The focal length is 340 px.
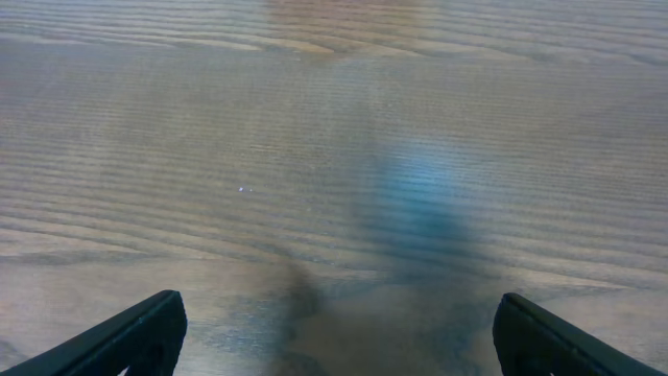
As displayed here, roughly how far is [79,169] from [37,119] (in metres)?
0.07

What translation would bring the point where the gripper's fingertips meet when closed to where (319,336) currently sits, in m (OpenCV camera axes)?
(-0.008, 0.042, 0.077)

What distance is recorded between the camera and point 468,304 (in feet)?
0.58

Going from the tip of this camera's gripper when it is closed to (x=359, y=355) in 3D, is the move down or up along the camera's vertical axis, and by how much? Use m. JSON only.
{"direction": "down", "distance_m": 0.049}

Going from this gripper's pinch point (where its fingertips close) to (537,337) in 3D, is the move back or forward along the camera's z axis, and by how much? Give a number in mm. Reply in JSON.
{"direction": "back", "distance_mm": 20}

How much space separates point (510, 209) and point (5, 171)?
1.087ft

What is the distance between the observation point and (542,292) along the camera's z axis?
180 mm

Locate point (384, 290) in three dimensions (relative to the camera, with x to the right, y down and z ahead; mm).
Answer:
(26, 55, 183)

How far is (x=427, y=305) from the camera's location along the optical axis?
0.18 meters

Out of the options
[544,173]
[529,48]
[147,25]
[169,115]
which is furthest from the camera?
[147,25]

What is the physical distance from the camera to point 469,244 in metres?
0.19

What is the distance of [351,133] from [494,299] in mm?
135

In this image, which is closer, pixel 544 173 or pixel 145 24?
pixel 544 173

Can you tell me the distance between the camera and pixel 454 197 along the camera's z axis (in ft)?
0.69

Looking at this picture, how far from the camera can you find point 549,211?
0.668 feet

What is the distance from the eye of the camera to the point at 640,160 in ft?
0.72

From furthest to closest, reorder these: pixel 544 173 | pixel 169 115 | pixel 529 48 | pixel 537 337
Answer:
pixel 529 48, pixel 169 115, pixel 544 173, pixel 537 337

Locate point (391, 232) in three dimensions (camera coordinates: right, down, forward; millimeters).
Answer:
(32, 26, 199)

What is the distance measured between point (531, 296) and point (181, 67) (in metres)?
0.29

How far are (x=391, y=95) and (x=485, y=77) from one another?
76mm

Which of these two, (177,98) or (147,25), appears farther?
(147,25)

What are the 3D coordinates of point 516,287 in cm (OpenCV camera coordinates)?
(9.7, 5.3, 18.2)

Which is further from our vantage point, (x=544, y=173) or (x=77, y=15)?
(x=77, y=15)

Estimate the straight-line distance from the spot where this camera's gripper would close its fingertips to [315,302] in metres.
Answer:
0.09

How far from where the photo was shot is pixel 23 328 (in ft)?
0.58

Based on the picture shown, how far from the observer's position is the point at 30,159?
0.761ft

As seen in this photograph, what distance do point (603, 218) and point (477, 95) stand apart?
0.12 m
